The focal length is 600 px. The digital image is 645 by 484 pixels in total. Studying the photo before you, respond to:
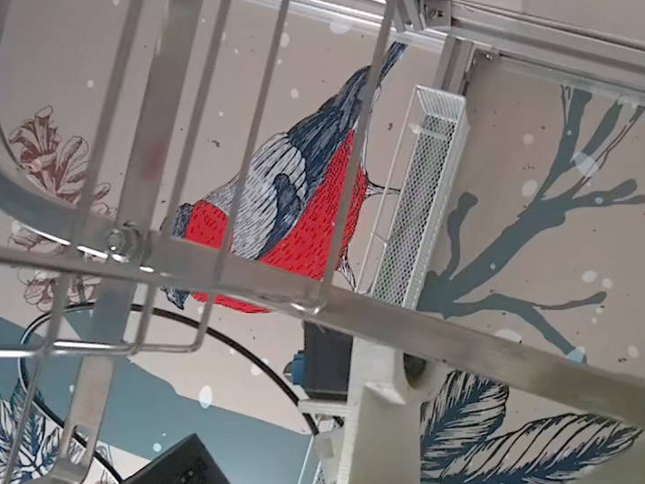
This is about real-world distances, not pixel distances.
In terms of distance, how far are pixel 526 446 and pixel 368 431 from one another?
1.574 feet

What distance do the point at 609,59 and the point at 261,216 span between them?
424 millimetres

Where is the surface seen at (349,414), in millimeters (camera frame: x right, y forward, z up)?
(10, 206, -57)

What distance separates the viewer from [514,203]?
655 millimetres

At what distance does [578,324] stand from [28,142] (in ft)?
2.340

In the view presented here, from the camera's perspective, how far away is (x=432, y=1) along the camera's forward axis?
666mm

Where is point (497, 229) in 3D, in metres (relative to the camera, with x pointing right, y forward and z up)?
(0.199, 0.657, 0.012)

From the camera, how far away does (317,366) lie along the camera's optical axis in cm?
22.3

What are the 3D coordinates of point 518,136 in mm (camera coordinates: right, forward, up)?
(223, 663, 109)

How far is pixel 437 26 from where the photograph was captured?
26.63 inches

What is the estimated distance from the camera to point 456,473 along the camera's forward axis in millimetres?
634

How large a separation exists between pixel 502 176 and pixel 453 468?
0.313 meters

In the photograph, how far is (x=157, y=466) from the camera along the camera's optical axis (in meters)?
0.237

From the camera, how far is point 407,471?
21.6 cm

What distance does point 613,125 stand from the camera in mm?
629

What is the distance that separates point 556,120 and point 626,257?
0.530 feet

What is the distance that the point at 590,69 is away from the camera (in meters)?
0.624

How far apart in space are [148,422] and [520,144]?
1.774ft
